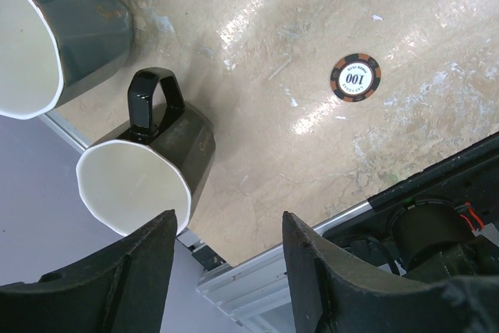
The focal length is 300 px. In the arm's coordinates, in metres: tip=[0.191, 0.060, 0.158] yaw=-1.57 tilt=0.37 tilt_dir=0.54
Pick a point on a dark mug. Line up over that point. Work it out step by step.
Dark mug: pixel (147, 173)
Spot straight below the gripper: (266, 115)
Gap right in the image ≈ -0.071 m
Gap up in the image ≈ -0.013 m
Image right, in the arm's axes = (cos(yaw), sin(yaw)) = (cos(-1.57), sin(-1.57)) = (0.001, -1.000)
Image up, in the arm's axes = (-sin(yaw), cos(yaw)) = (1.000, 0.001)
Move = gap right × image right + gap up × image up = -0.071 × (0.001, -1.000) + (-0.013) × (1.000, 0.001) = (-0.013, 0.071) m
Target = tip + move = (0.191, 0.060) + (-0.013, 0.071) = (0.178, 0.131) m
Distance to move = √((-0.013)² + 0.071²) = 0.072 m
Lined up already (within 0.02 m)? 0.072 ≥ 0.02, so no
